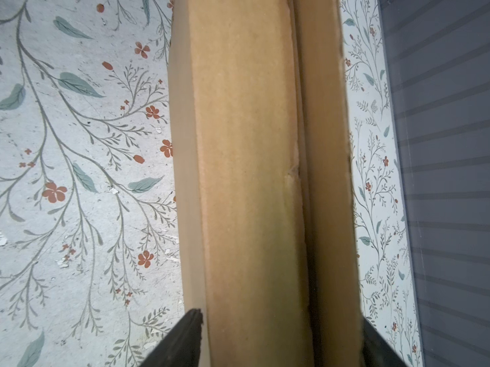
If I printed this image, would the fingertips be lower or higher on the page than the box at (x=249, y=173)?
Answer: Lower.
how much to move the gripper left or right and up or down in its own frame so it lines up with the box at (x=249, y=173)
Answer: Left 0.9 cm, up 5.2 cm.
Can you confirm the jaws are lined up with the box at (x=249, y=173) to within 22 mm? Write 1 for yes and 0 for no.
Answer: 0
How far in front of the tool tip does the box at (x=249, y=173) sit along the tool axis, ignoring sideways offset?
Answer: Approximately 2.8 cm.
